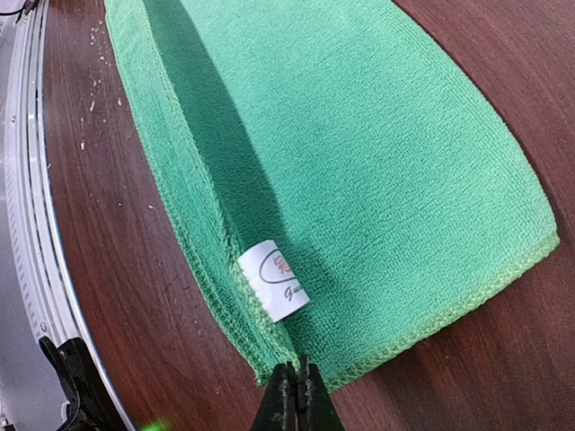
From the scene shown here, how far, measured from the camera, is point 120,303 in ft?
0.57

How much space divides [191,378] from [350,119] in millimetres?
160

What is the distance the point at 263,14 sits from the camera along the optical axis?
13.7 centimetres

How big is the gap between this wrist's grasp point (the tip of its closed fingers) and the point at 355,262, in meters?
0.05

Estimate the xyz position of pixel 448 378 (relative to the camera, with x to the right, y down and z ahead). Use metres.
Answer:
(0.067, 0.070, 0.105)

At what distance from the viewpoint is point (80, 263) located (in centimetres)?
19.5

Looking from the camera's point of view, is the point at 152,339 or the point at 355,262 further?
the point at 152,339

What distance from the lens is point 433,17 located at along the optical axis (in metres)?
0.11

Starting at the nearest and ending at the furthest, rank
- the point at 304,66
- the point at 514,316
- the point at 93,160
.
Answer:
the point at 514,316 → the point at 304,66 → the point at 93,160

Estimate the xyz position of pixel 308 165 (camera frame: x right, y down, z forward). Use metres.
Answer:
(0.007, -0.020, 0.125)

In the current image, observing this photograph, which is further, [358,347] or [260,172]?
[260,172]

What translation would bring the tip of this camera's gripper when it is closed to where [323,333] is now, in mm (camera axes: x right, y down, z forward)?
(11, -6, 23)

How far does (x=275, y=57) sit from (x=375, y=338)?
5.20 inches

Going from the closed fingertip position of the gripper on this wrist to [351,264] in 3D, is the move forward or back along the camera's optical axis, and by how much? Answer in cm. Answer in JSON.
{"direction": "forward", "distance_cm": 2.4}

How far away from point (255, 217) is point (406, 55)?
9.7 cm

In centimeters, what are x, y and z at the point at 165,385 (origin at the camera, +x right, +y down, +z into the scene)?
(-7.9, 10.8, 15.9)

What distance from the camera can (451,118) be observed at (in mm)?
105

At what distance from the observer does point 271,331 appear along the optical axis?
0.344 feet

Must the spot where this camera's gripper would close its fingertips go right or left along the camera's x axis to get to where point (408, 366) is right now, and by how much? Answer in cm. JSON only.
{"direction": "right", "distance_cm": 4.8}

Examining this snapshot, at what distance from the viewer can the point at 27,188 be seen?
0.25 metres

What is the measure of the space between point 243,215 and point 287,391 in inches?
3.08

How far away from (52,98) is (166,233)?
9.46 inches

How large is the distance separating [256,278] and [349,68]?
0.09 meters

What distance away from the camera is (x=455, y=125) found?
0.343ft

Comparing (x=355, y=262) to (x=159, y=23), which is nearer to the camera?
(x=355, y=262)

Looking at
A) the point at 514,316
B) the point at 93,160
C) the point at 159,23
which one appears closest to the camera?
the point at 514,316

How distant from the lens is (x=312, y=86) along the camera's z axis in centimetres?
12.6
